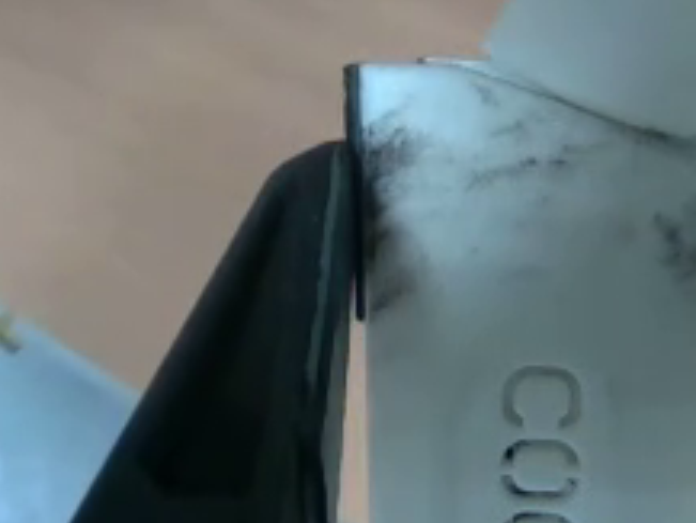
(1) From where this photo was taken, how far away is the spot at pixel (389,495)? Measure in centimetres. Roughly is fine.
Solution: 13 cm
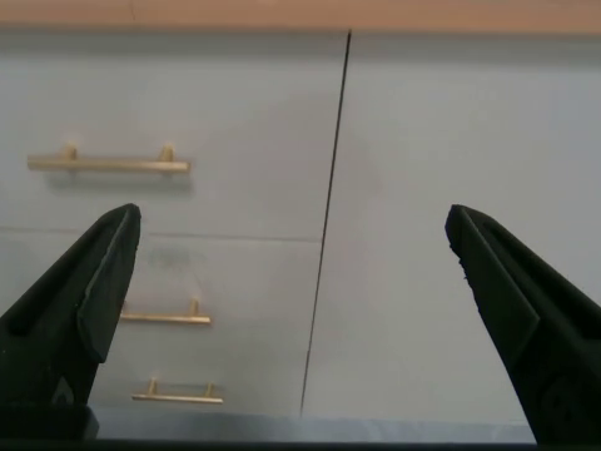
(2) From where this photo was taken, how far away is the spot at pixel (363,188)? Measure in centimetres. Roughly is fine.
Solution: 40 cm
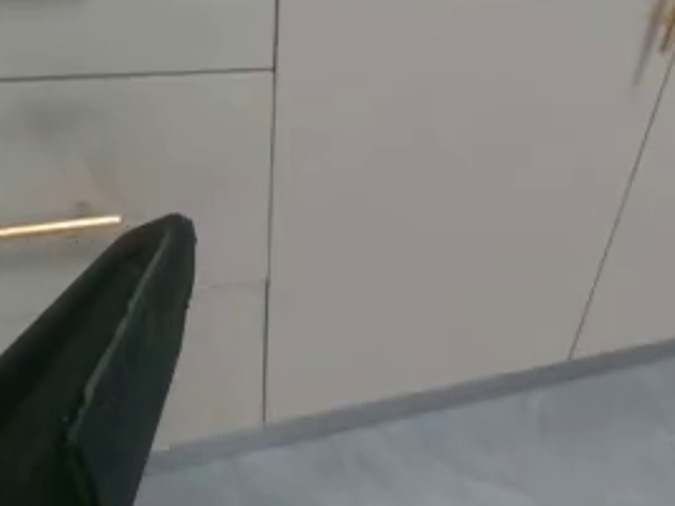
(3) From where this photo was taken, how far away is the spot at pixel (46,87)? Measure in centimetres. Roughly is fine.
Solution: 65 cm
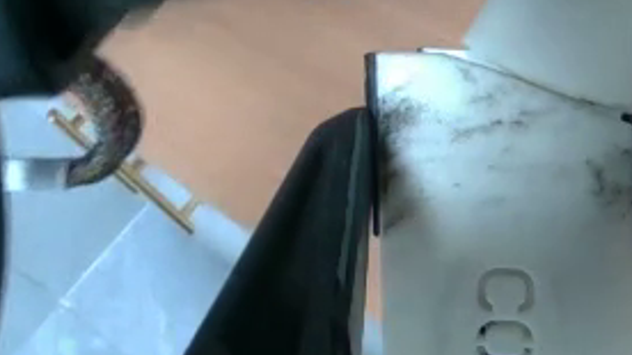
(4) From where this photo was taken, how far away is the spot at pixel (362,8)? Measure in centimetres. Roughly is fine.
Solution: 58 cm
